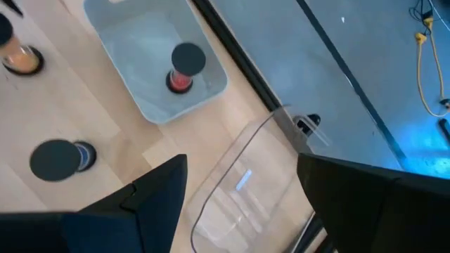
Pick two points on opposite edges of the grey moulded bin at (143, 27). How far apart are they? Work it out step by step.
Physical size ~ 15.1 cm
Opposite edges: (116, 67), (198, 22)
Apparent size = sqrt((198 - 116)**2 + (67 - 22)**2) = 94 px
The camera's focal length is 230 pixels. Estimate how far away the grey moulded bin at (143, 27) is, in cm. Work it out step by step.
Depth = focal length * physical size / apparent size = 230 * 15.1 / 94 = 36.9 cm
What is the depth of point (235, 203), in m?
0.42
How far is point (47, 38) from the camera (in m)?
0.34
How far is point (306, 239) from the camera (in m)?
0.45
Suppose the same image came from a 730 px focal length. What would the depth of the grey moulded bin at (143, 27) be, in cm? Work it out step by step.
Depth = focal length * physical size / apparent size = 730 * 15.1 / 94 = 117.3 cm
